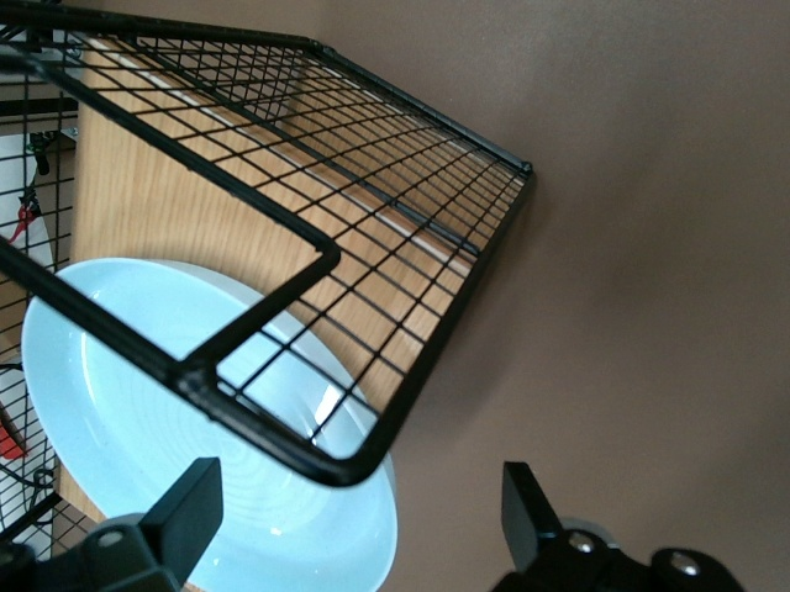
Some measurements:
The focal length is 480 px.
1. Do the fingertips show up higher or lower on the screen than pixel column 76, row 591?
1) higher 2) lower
1)
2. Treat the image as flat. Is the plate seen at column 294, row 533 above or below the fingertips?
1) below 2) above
1)
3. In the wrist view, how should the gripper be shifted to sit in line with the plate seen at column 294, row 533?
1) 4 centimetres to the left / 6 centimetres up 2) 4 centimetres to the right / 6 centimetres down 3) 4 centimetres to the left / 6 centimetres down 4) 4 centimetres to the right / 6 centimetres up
3)
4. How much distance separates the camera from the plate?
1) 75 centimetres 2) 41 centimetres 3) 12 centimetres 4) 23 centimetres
4)
